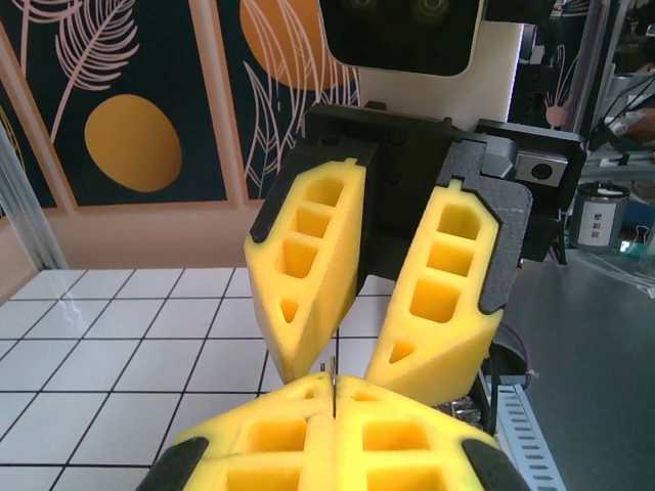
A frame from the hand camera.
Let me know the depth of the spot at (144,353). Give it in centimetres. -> Somewhere near 59.2 centimetres.
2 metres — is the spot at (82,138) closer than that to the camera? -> Yes.
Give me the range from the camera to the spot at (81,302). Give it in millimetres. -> About 708 millimetres from the camera.
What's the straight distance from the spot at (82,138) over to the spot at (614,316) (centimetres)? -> Close to 94.1 centimetres.
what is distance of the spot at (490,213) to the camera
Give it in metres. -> The camera is 0.112 metres from the spot at (490,213).
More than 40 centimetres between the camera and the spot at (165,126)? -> Yes.
